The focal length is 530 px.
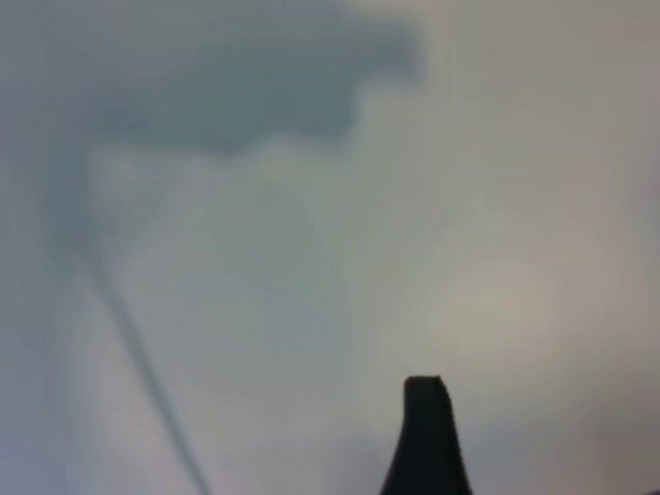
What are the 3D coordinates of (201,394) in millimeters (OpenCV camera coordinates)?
(-63, 75, 248)

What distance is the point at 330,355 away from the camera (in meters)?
0.25

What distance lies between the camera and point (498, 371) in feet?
0.85

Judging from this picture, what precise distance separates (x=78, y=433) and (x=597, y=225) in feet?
0.86

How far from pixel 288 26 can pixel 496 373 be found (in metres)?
0.19

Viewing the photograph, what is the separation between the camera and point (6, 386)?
0.24 meters

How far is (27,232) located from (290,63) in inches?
5.42

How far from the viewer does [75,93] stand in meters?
0.23

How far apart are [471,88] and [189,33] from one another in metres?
0.13

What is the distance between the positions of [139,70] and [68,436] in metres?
0.17

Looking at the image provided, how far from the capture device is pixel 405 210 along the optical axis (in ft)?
0.81

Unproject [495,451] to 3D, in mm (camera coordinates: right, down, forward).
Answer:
(81, 110, 272)

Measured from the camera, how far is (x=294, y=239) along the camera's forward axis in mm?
246

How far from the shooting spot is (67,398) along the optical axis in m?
0.25

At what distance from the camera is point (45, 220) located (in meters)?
0.24

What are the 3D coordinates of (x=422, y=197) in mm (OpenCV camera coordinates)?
(40, -17, 248)

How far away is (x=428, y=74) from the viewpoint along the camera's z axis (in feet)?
0.79

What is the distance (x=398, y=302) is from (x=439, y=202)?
5.1cm
